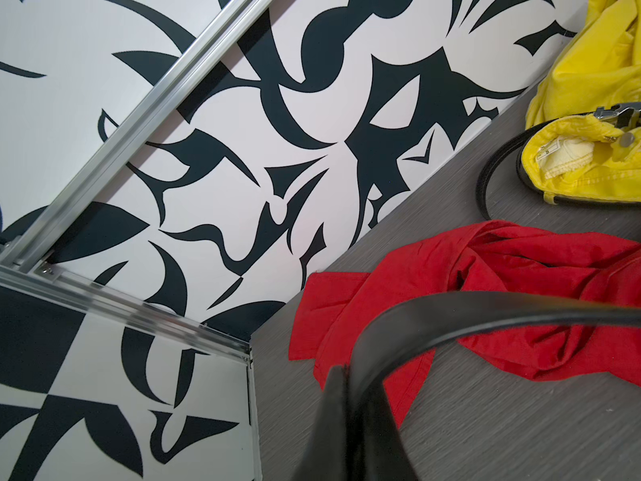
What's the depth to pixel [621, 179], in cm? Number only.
30.1
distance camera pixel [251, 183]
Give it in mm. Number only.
489
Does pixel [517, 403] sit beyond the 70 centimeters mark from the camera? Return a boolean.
False
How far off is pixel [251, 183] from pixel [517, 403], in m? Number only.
0.481
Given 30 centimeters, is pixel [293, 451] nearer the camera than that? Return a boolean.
False
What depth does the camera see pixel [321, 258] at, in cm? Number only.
61.8
